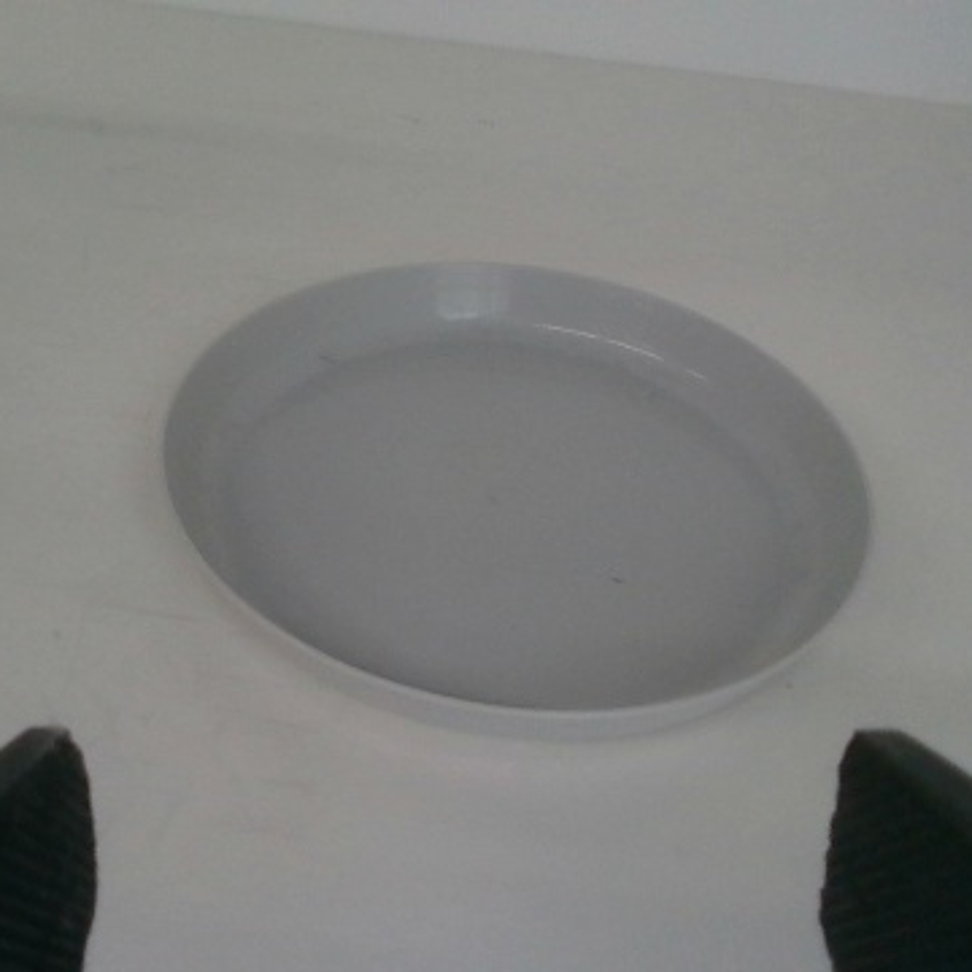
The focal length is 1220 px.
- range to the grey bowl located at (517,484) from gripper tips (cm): 21.8
